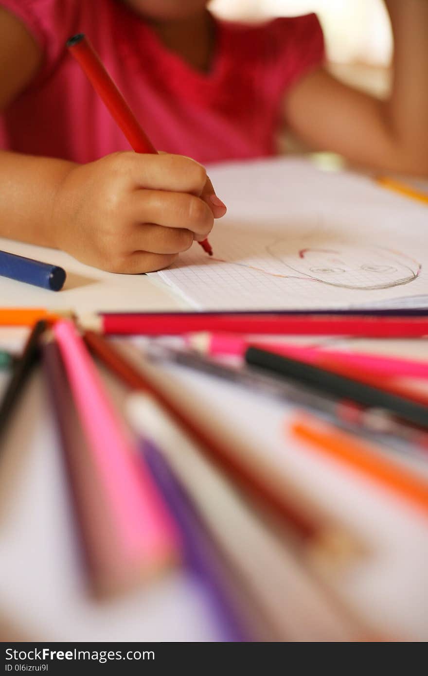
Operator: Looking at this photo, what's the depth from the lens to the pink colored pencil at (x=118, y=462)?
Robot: 11.4 inches
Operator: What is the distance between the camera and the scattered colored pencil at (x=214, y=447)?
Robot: 11.8 inches
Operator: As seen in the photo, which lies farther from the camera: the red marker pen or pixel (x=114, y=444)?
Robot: The red marker pen
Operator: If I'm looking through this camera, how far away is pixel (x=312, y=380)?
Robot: 13.1 inches
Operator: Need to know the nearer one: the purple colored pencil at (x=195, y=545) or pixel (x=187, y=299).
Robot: The purple colored pencil at (x=195, y=545)
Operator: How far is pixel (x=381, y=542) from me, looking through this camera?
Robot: 11.2 inches
